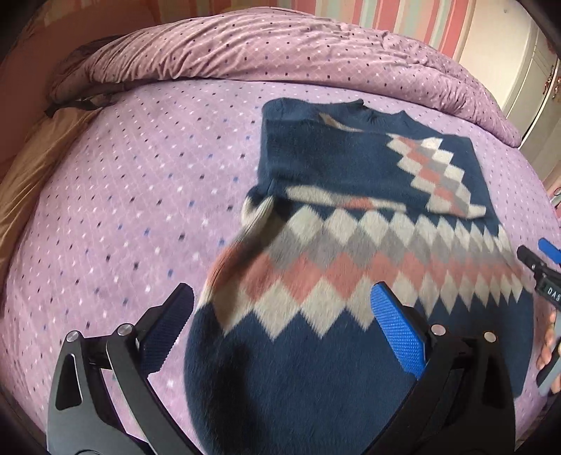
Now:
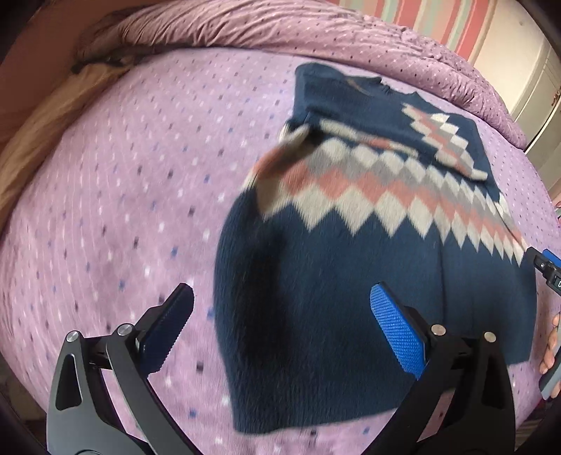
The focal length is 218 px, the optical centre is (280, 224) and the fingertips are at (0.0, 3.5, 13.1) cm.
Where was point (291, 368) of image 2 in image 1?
[263, 453]
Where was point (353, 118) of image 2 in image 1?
[327, 177]
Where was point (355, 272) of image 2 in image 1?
[324, 372]
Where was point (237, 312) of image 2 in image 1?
[209, 423]
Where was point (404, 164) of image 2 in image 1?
[389, 225]
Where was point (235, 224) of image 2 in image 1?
[196, 343]
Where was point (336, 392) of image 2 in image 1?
out of view
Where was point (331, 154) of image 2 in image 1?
[300, 232]
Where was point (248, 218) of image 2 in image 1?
[208, 336]
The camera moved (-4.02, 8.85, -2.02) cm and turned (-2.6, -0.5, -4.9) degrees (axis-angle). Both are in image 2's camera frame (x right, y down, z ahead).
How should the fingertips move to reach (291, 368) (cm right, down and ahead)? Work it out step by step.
Same point in image 1: (263, 453)
Lens distortion: too large to triangulate
Depth ≈ 14.2 cm
Right of the camera ≈ 0.9 cm
Down from the camera ≈ 11.1 cm
Offset = (right, down, depth) − fingertips = (0.9, 11.1, 14.2) − (0.0, 3.5, 13.1) = (0.9, 7.6, 1.1) cm
Would closing now pinch that exact spot? no
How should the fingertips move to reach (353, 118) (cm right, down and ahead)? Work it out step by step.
Same point in image 1: (327, 177)
Lens distortion: too large to triangulate
Depth ≈ 27.9 cm
Right of the camera ≈ 10.8 cm
Down from the camera ≈ -15.6 cm
Offset = (right, down, depth) − fingertips = (10.8, -15.6, 27.9) − (0.0, 3.5, 13.1) = (10.8, -19.1, 14.8) cm
Would closing now pinch that exact spot? no
